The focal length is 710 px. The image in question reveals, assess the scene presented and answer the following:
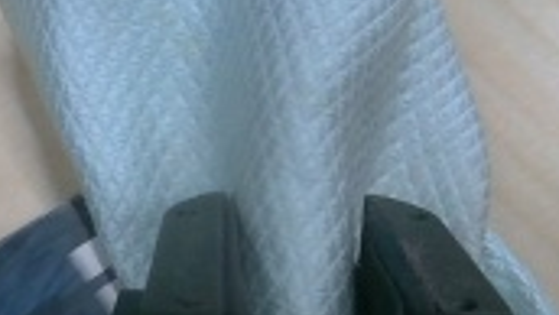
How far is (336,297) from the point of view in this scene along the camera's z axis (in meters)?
0.083

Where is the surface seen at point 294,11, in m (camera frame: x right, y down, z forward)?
(0.002, -0.017, 0.087)

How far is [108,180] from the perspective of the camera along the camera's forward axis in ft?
0.315

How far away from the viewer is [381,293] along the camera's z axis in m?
0.078

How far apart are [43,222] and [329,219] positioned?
0.053 metres

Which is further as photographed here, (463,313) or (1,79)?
(1,79)

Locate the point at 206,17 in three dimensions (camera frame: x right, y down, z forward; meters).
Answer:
(-0.010, -0.019, 0.098)

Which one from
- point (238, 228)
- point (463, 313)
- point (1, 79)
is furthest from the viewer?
point (1, 79)

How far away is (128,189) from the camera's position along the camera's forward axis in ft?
0.315

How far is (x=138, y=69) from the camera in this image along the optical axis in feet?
0.327

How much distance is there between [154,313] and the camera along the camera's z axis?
66 millimetres

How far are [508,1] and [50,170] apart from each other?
0.356 ft

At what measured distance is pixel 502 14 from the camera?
0.541ft

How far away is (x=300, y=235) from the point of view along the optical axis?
82 mm

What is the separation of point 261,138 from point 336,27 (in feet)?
0.052

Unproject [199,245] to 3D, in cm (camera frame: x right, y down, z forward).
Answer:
(-0.9, 1.0, 7.9)

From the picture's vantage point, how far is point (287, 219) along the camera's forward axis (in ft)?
0.271

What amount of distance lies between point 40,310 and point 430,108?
0.066 meters

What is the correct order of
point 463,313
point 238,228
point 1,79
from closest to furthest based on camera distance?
1. point 463,313
2. point 238,228
3. point 1,79

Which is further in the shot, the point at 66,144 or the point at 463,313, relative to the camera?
the point at 66,144

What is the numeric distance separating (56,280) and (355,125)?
5.4 centimetres

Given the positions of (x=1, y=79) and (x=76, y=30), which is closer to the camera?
(x=76, y=30)
